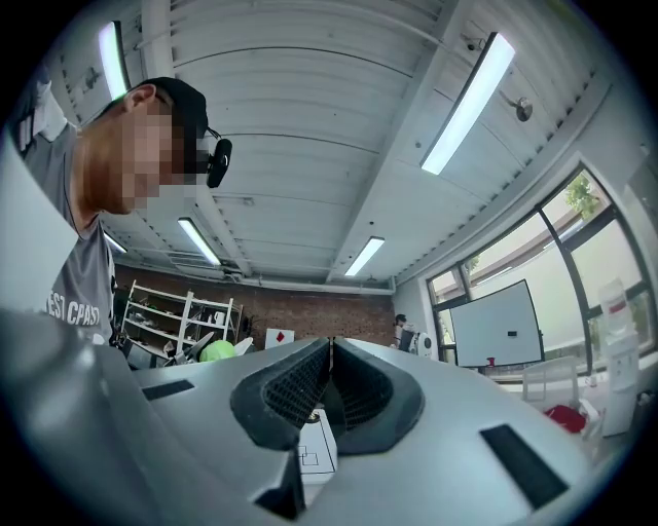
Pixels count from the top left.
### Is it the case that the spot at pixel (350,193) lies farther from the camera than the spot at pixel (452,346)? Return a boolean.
false

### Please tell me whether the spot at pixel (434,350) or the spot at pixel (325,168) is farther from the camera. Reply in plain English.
Farther: the spot at pixel (434,350)

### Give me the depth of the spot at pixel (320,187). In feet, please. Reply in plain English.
5.4 feet or so.

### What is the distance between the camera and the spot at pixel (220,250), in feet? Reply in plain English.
About 9.3 feet.

